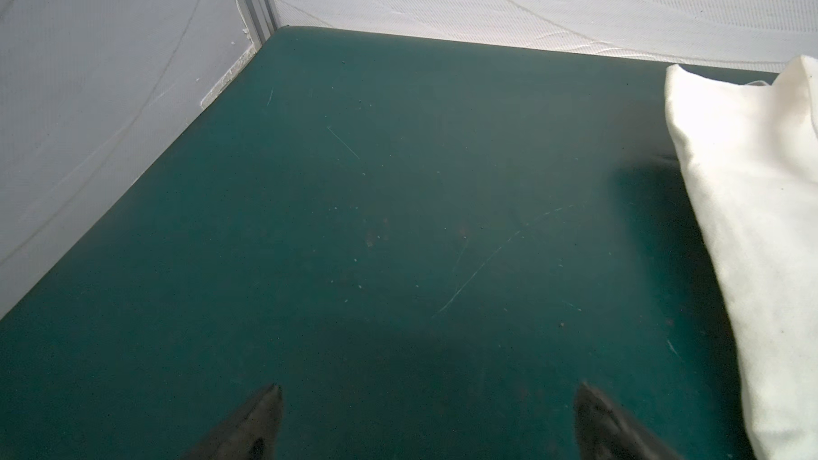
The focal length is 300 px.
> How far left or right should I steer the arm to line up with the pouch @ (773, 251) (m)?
That's 0.172 m right.
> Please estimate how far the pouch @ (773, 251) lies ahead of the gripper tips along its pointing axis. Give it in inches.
Approximately 2.7 in.
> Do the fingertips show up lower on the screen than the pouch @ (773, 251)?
Yes.
